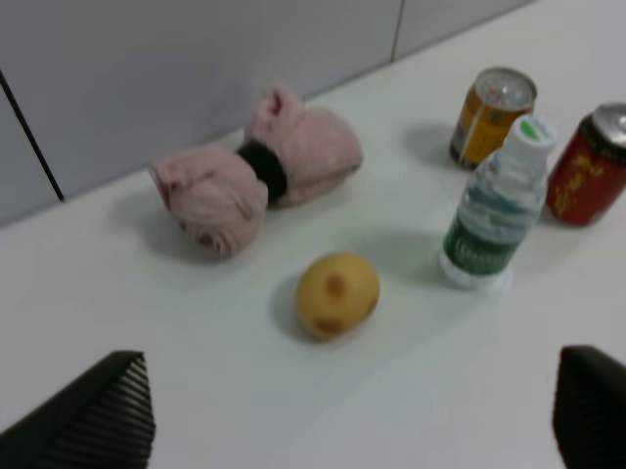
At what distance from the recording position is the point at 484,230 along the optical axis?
447 millimetres

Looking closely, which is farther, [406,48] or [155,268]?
[406,48]

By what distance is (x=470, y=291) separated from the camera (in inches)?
19.59

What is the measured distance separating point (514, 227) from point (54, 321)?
343 mm

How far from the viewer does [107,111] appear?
1.635ft

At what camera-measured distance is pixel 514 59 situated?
0.716 m

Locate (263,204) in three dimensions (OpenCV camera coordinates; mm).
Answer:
(-42, -26, 459)

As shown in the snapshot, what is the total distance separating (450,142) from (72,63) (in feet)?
1.163

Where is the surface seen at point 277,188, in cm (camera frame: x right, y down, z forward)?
(-3.4, -4.2, 49.3)

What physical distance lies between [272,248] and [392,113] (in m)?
0.225

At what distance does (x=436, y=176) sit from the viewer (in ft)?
1.901

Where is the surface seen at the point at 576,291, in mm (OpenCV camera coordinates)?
(221, 46, 511)

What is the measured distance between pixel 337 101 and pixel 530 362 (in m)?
0.329

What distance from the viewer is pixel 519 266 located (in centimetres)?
52.1

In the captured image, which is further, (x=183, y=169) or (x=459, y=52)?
(x=459, y=52)

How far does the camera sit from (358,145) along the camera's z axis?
20.77 inches

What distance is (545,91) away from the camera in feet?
2.240

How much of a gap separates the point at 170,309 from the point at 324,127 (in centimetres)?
20.0

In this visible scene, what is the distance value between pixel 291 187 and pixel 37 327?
224 millimetres

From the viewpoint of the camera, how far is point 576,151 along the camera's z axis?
507 millimetres
